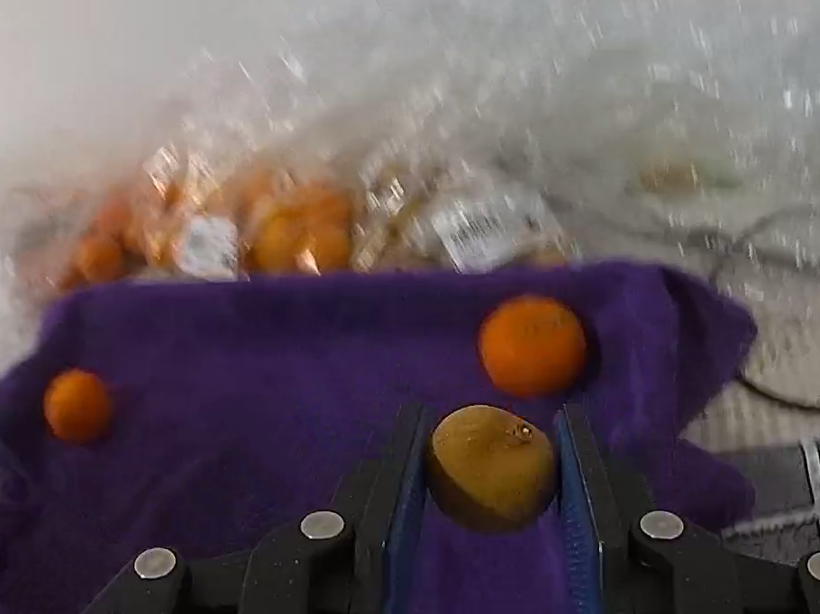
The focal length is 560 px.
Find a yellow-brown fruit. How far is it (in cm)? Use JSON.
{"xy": [492, 465], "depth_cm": 9.3}
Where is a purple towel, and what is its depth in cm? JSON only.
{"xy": [265, 442], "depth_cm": 21.8}
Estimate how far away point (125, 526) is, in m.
0.186
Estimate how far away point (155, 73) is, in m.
0.354
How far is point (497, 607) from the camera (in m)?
0.155
